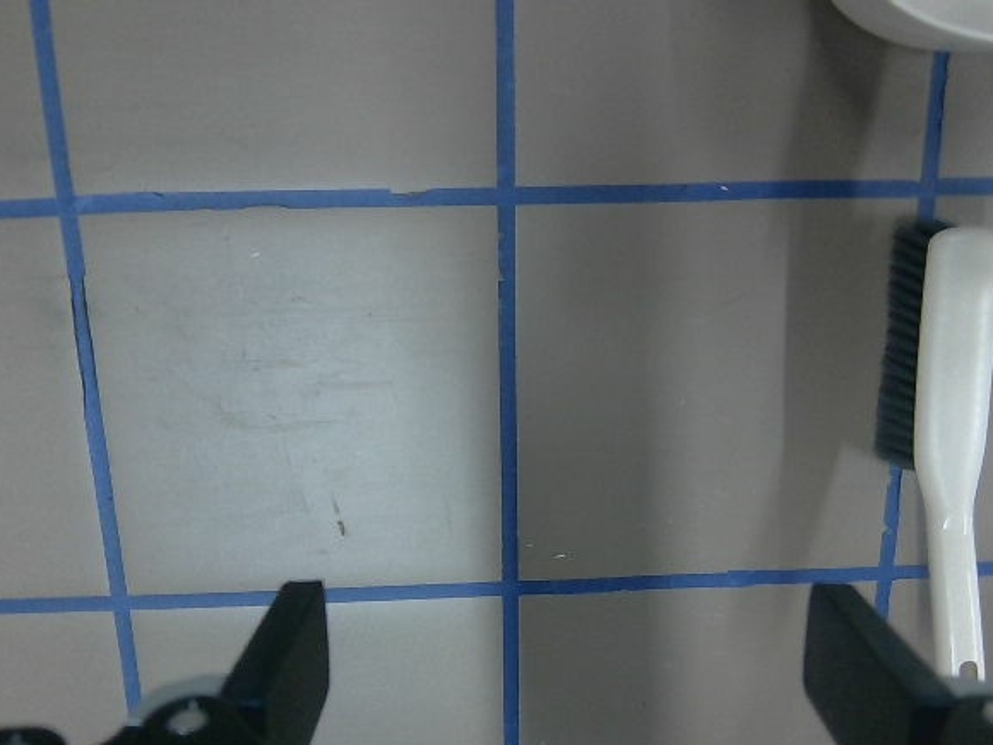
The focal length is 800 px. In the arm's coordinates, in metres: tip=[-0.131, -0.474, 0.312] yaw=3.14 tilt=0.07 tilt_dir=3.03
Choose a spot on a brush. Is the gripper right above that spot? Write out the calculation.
Brush: at (944, 413)
Going straight down, the gripper lands at: (505, 361)
Gap right in the picture ≈ 0.231 m
Gap up in the picture ≈ -0.025 m
Picture right, in the arm's axes = (cos(yaw), sin(yaw)) = (cos(3.14), sin(3.14)) = (-1.000, 0.002)
Picture up, in the arm's axes = (-sin(yaw), cos(yaw)) = (-0.002, -1.000)
Move = gap right × picture right + gap up × picture up = 0.231 × (-1.000, 0.002) + (-0.025) × (-0.002, -1.000) = (-0.231, 0.025) m
Target = tip + move = (-0.131, -0.474) + (-0.231, 0.025) = (-0.362, -0.449) m
Length of the move = √((-0.231)² + 0.025²) = 0.232 m
Lined up (within 0.02 m)? 0.232 ≥ 0.02, so no
